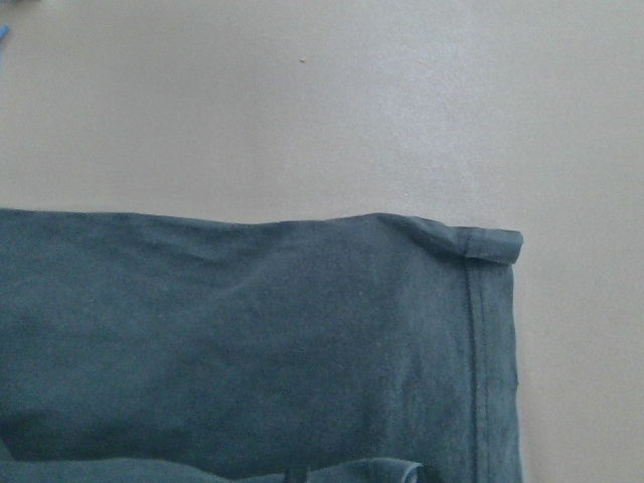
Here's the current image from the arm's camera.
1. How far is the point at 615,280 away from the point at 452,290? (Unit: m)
Approximately 0.084 m.
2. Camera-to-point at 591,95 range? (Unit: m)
Approximately 0.259 m.
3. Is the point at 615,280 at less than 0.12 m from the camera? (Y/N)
N.
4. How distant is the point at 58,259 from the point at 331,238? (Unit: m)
Approximately 0.142 m.
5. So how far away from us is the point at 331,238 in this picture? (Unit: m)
Approximately 0.232 m.
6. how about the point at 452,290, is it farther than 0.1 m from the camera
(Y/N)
Y.
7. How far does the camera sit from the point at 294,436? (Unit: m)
Approximately 0.213 m.
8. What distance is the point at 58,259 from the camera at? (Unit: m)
Approximately 0.241 m.
